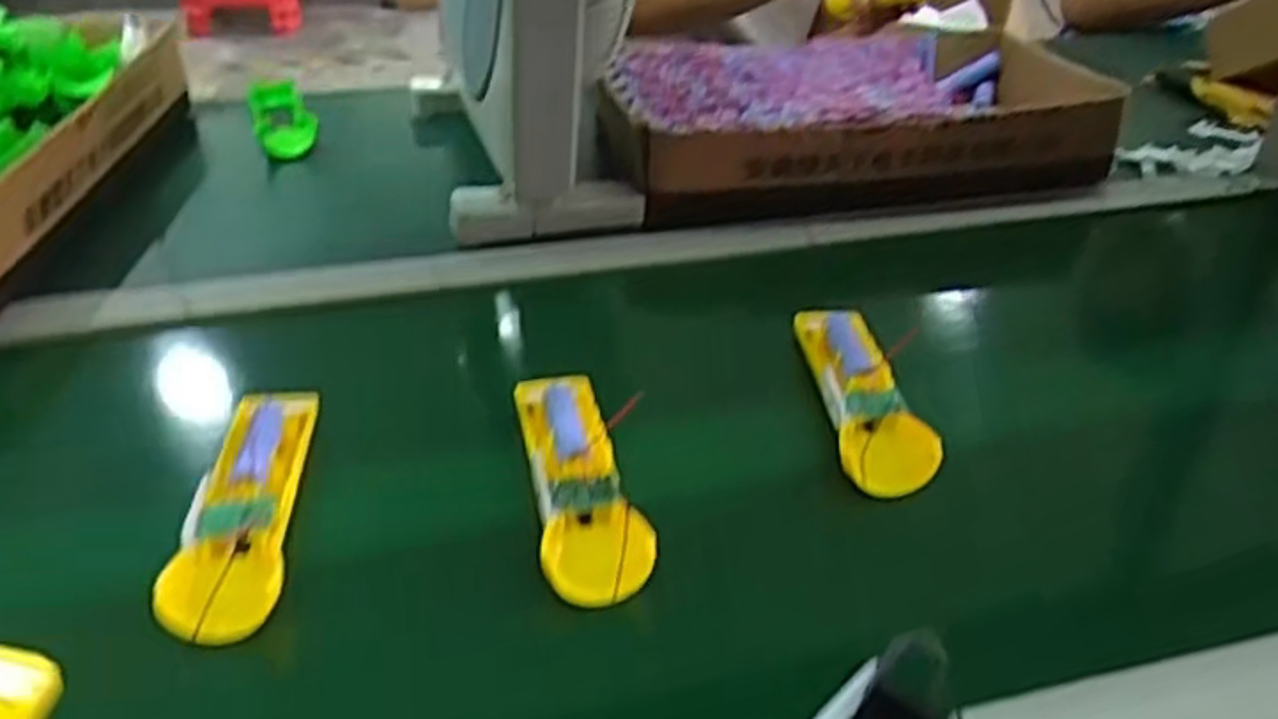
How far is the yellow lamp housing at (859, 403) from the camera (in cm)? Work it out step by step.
Edge pixels: (798, 312), (915, 491)
True size ≈ 12.9 cm
Apparent size = √((915 − 798)² + (491 − 312)²) = 214 px
Focal length ≈ 1030 px
Distance = focal length × true size ÷ apparent size = 1030 × 12.9 ÷ 214 = 62.1 cm
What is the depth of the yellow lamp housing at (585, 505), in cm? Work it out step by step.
Edge pixels: (571, 375), (608, 607)
True size ≈ 12.4 cm
Apparent size = √((608 − 571)² + (607 − 375)²) = 235 px
Distance = focal length × true size ÷ apparent size = 1030 × 12.4 ÷ 235 = 54.3 cm
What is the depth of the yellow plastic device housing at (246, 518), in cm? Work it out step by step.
Edge pixels: (309, 391), (194, 644)
True size ≈ 13.9 cm
Apparent size = √((309 − 194)² + (644 − 391)²) = 278 px
Distance = focal length × true size ÷ apparent size = 1030 × 13.9 ÷ 278 = 51.5 cm
